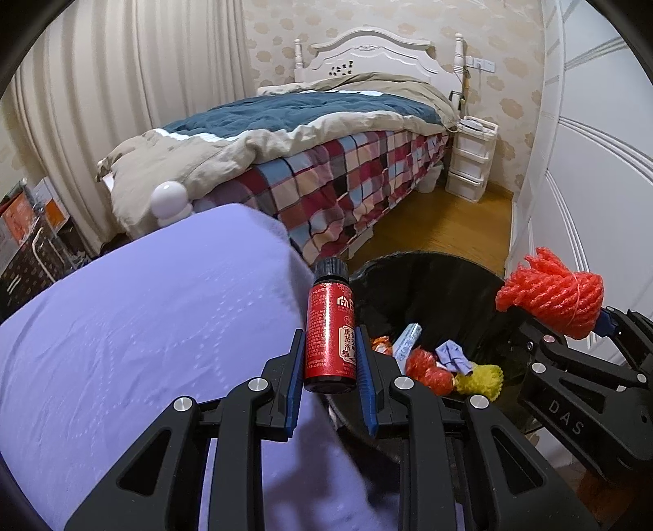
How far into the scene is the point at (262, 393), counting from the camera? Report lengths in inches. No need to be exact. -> Looks like 3 in.
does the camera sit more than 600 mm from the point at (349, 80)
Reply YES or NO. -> YES
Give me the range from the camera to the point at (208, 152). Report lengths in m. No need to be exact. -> Estimated at 0.36 m.
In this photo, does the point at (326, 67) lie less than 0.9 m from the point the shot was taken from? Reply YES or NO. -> NO
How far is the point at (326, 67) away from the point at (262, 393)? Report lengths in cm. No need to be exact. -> It's about 254 cm.
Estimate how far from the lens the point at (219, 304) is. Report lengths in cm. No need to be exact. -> 18 cm or so.
